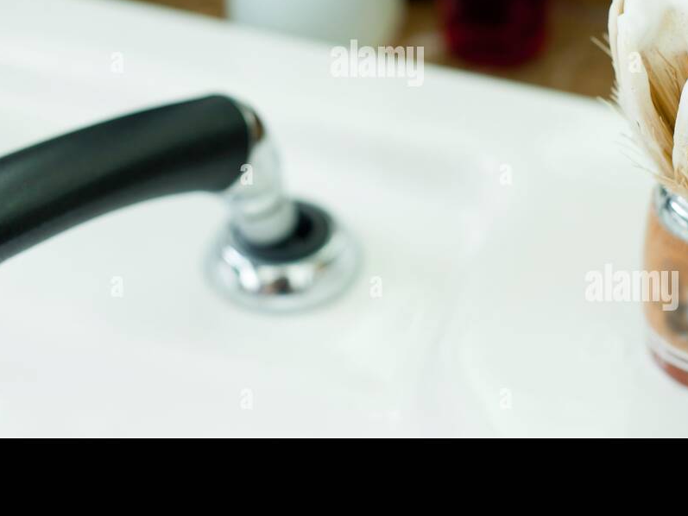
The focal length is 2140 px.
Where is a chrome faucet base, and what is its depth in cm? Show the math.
Pixel: (287, 266)
Opposite edges: (209, 279), (359, 254)
Size in pixels = √((359 − 209)² + (279 − 254)²) = 152 px
Physical size ≈ 4.7 cm
Distance = focal length × physical size / size in pixels = 2140 × 4.7 / 152 = 66.2 cm
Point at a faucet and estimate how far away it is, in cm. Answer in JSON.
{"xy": [85, 190], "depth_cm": 58.3}
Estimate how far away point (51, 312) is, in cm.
65.8
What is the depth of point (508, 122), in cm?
67.1
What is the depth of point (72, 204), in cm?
58.0
